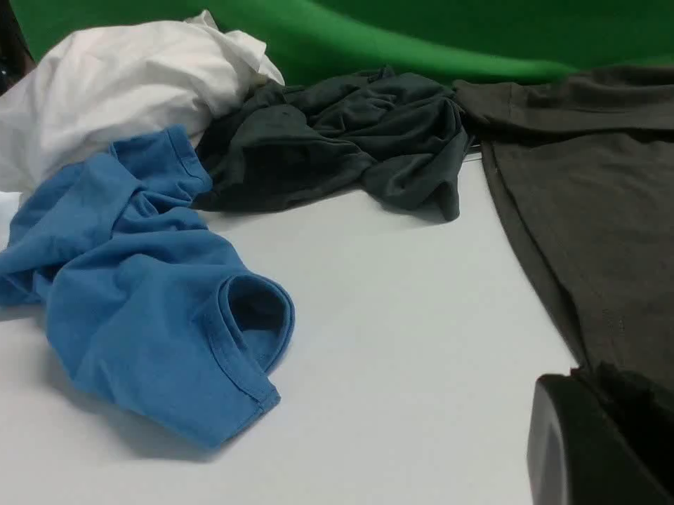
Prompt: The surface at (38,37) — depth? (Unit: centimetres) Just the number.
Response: 60.5

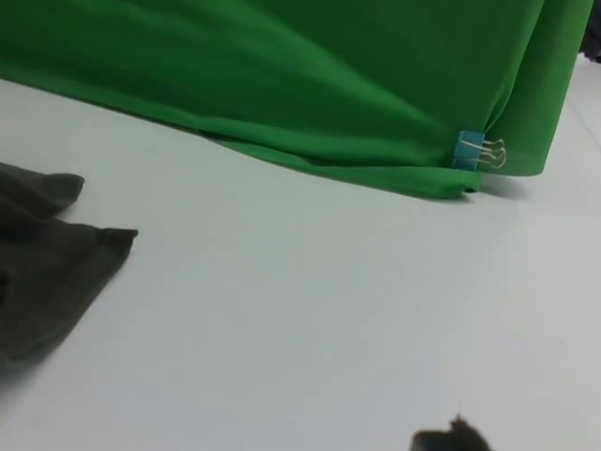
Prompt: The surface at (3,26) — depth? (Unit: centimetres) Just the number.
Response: 67.1

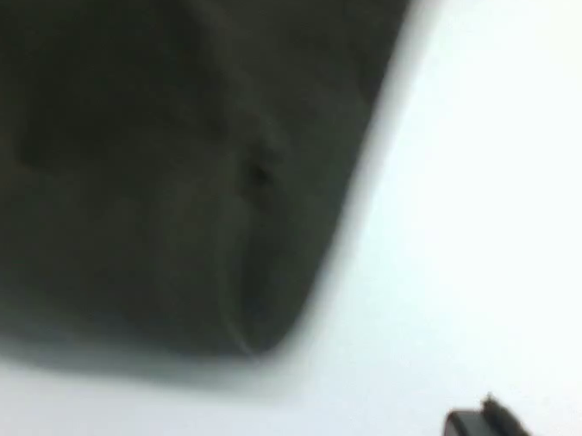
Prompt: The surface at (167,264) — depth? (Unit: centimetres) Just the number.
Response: 22.9

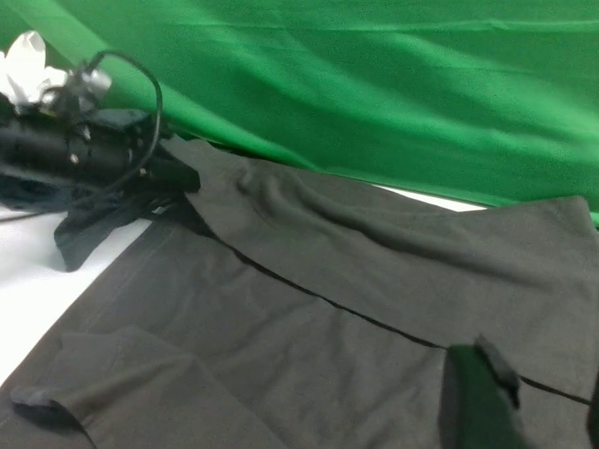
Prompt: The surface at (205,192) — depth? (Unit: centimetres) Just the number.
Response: 64.0

